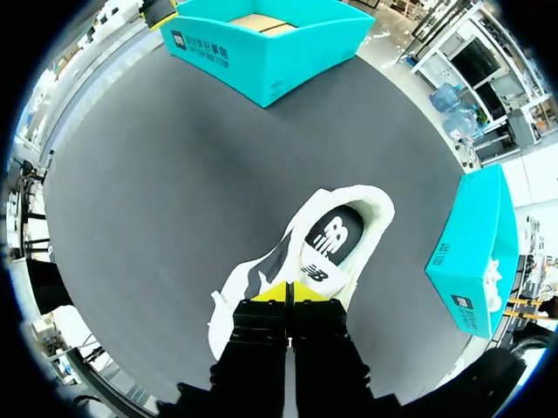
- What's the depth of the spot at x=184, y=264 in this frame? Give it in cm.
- About 22.4 centimetres.
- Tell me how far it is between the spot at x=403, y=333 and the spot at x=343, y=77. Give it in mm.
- About 538 millimetres.
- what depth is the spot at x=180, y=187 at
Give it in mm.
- About 233 millimetres.
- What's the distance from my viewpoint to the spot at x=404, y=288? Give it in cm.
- About 26.7 centimetres.
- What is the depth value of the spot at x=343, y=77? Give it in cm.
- About 29.3 centimetres.
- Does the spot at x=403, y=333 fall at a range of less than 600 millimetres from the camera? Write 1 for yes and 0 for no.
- 1
